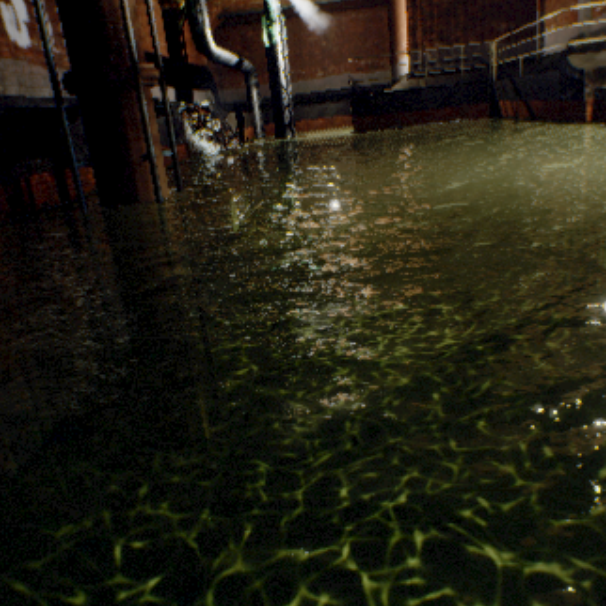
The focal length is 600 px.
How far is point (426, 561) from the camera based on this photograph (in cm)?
680

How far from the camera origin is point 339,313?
15951mm

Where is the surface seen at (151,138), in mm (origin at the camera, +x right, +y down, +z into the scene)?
(-1971, -2114, 7859)

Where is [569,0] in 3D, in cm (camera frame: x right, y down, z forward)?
(869, -983, 2040)

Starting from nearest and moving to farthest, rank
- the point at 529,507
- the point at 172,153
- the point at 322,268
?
the point at 529,507 < the point at 172,153 < the point at 322,268

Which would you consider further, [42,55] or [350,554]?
[42,55]

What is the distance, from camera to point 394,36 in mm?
29419

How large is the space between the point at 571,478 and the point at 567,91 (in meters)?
10.0

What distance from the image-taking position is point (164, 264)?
8.58 m

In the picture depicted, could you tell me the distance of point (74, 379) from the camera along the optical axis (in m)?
9.81

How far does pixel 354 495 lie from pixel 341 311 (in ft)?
26.9

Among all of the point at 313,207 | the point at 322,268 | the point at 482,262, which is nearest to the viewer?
the point at 482,262

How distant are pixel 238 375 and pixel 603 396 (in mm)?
6517

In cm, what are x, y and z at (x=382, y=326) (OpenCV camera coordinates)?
(193, 61, 1472)

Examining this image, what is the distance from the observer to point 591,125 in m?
13.1

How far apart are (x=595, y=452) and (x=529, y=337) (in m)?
4.27

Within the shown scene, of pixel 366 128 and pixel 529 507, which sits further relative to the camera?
pixel 366 128

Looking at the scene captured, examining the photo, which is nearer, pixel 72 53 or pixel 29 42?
pixel 72 53

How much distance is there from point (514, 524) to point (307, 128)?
91.8ft

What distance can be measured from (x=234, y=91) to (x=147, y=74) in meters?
27.8

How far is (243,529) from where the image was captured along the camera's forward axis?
7574mm

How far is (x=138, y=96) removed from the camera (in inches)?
303

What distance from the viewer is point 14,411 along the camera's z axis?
773cm
